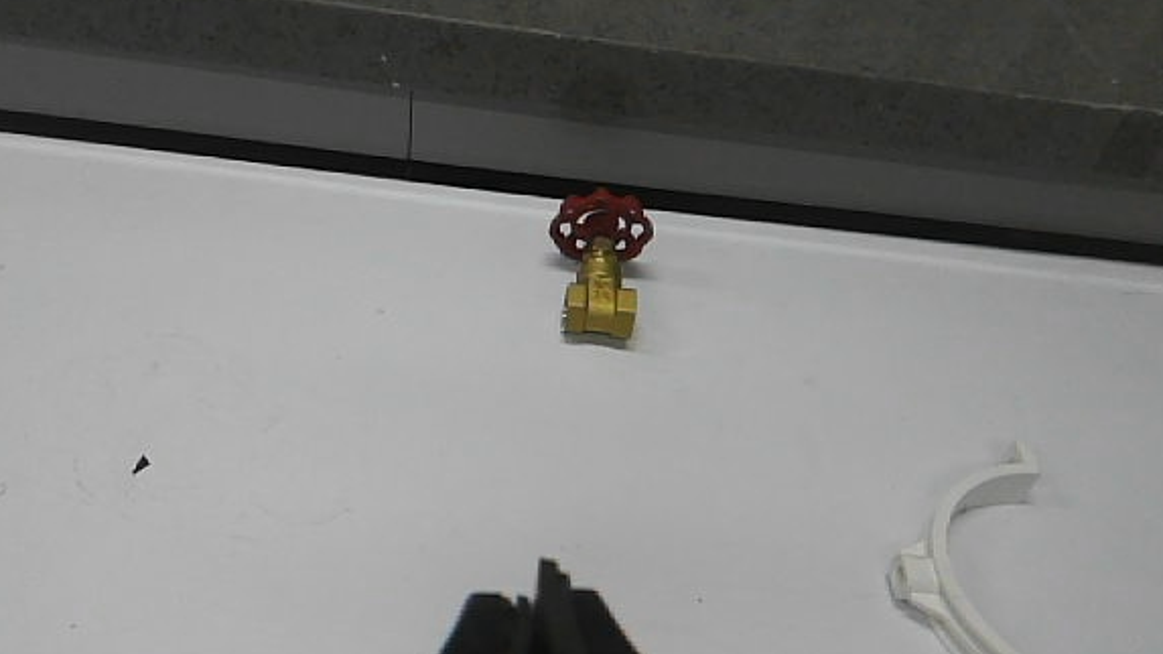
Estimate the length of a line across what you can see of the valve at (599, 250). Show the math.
Physical size ≈ 7.1 cm
Opposite edges: (590, 332), (606, 189)
Size in the image = √((606 - 590)² + (332 - 189)²) = 144 px
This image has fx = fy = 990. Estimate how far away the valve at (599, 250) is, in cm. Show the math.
Distance = focal length × physical size / size in the image = 990 × 7.1 / 144 = 48.8 cm
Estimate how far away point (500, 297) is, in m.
0.504
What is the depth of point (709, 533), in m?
0.412
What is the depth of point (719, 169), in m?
0.565
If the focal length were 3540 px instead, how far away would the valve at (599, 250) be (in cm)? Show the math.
Distance = focal length × physical size / size in the image = 3540 × 7.1 / 144 = 174.5 cm
